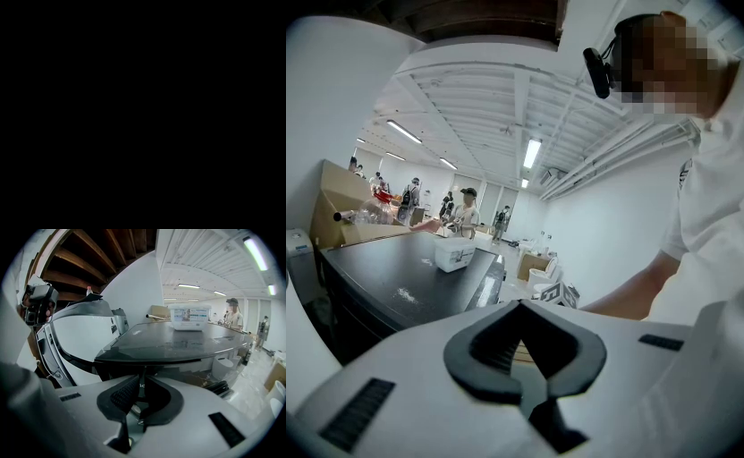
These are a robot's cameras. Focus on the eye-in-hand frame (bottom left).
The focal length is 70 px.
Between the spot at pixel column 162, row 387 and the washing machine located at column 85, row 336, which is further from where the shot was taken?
the washing machine located at column 85, row 336
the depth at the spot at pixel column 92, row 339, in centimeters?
29.8 centimeters
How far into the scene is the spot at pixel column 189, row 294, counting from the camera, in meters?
3.133 meters
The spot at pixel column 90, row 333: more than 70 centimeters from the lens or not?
no
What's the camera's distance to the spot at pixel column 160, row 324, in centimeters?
43.1 centimeters
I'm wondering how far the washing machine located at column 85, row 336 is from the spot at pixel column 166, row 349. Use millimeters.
368 millimeters
